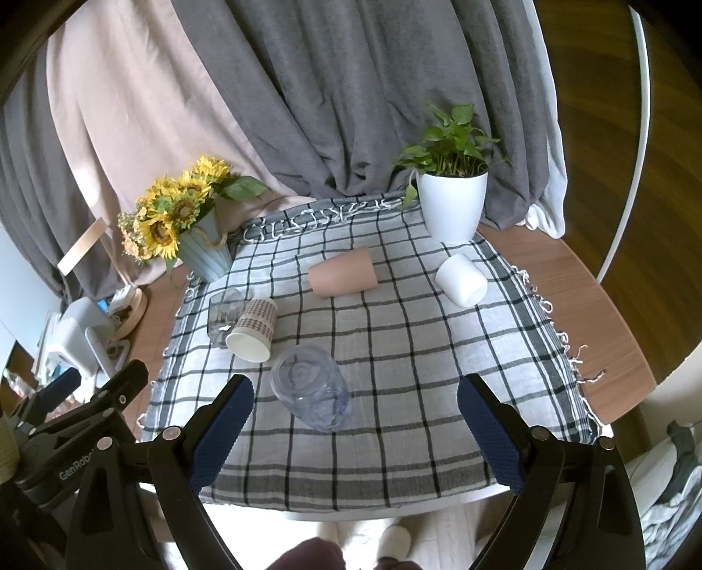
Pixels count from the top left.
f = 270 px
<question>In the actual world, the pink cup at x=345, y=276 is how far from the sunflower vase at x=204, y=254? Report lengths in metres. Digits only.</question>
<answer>0.337</answer>
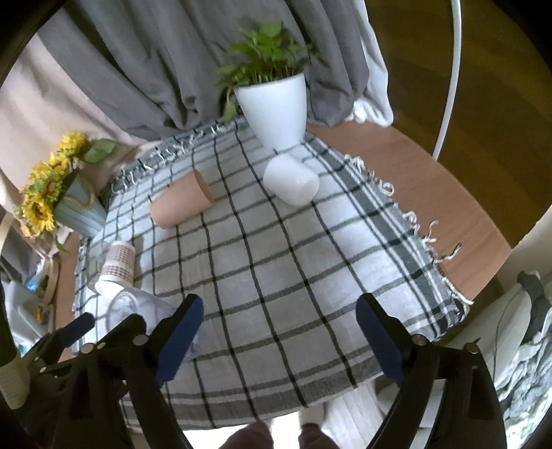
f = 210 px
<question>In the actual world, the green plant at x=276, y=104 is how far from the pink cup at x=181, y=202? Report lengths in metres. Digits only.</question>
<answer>0.239</answer>
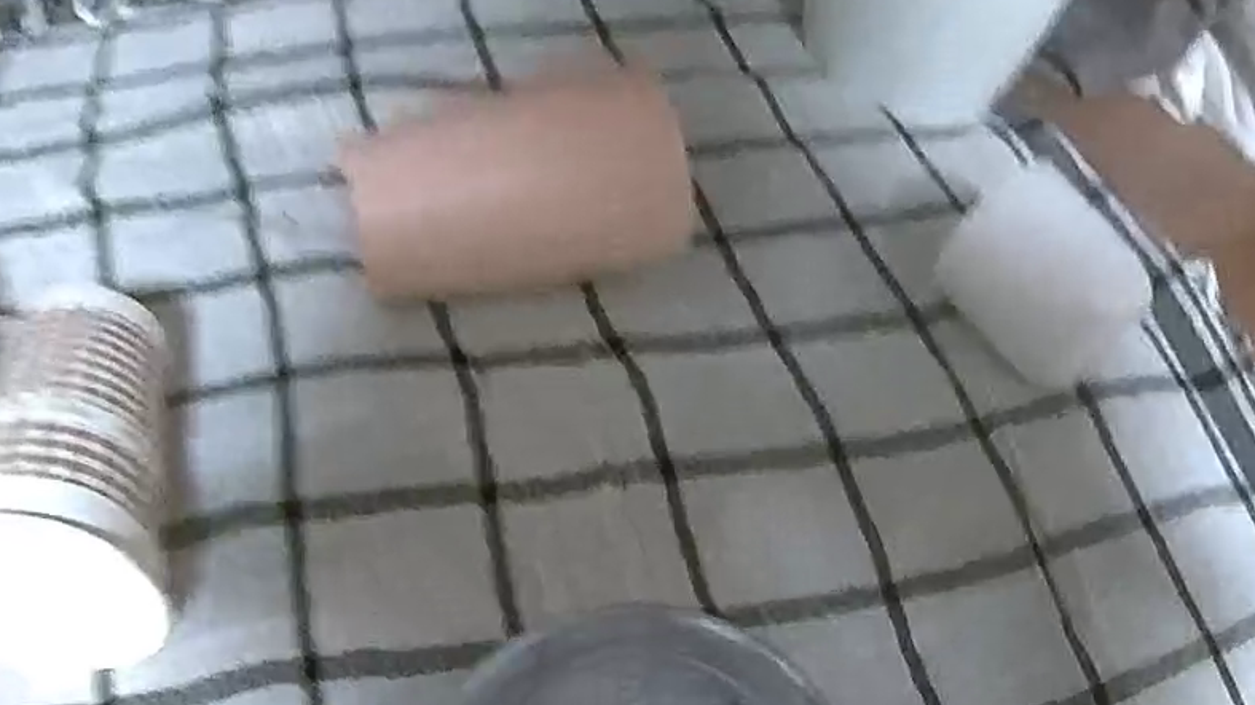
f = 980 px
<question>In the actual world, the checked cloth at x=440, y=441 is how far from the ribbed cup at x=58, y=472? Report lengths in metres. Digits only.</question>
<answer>0.124</answer>
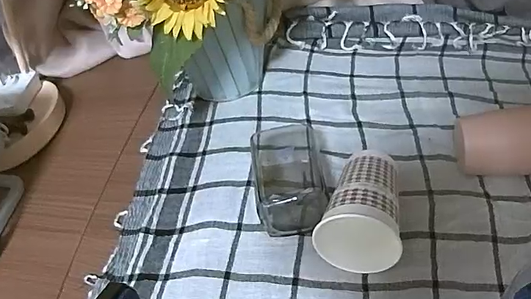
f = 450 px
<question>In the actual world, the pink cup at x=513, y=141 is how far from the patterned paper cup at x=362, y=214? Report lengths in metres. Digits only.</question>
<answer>0.181</answer>
